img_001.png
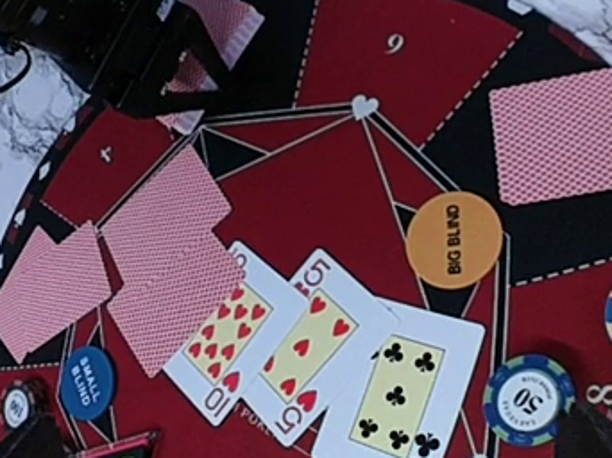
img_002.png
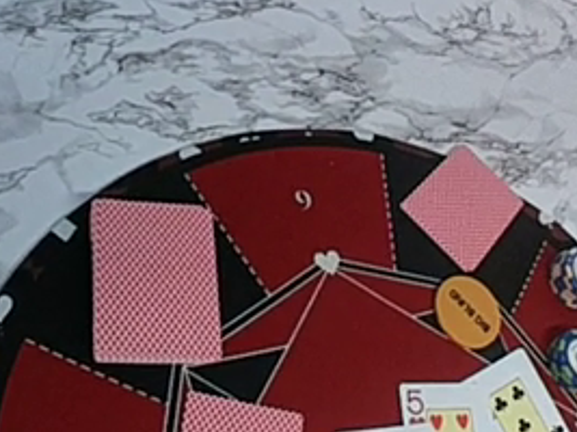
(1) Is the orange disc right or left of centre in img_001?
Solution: right
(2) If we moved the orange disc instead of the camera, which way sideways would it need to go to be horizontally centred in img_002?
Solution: left
